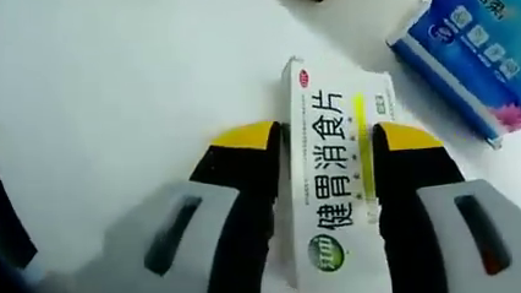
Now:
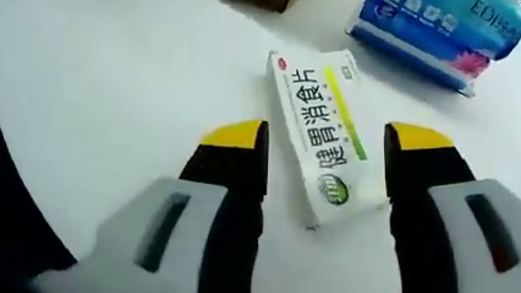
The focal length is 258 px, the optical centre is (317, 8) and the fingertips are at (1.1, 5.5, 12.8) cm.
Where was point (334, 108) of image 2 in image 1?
[355, 152]
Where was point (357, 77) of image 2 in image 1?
[391, 113]
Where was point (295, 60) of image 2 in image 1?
[320, 77]
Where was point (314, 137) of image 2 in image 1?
[322, 188]
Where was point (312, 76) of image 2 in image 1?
[337, 104]
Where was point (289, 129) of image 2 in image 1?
[293, 169]
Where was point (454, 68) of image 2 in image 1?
[494, 116]
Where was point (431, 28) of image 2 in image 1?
[486, 68]
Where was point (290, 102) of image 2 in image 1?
[302, 133]
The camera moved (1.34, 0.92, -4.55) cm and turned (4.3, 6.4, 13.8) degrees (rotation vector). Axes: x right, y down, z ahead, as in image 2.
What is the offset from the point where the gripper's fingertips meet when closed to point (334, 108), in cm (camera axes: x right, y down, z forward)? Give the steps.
Same point in image 1: (355, 152)
Lens distortion: too large to triangulate
Depth by eye ≈ 15.3 cm
Right of the camera ≈ 1.1 cm
Down from the camera ≈ 6.2 cm
Offset = (right, down, depth) − fingertips = (1.1, 6.2, 15.3) − (1.1, 5.5, 12.8) = (0.0, 0.7, 2.5) cm
Would the fingertips close on that exact spot? no
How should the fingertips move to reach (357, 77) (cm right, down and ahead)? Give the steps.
Same point in image 1: (391, 113)
Lens distortion: too large to triangulate
Depth by eye ≈ 17.7 cm
Right of the camera ≈ 2.9 cm
Down from the camera ≈ 4.9 cm
Offset = (right, down, depth) − fingertips = (2.9, 4.9, 17.7) − (1.1, 5.5, 12.8) = (1.8, -0.6, 4.9) cm
Would the fingertips close on that exact spot? no
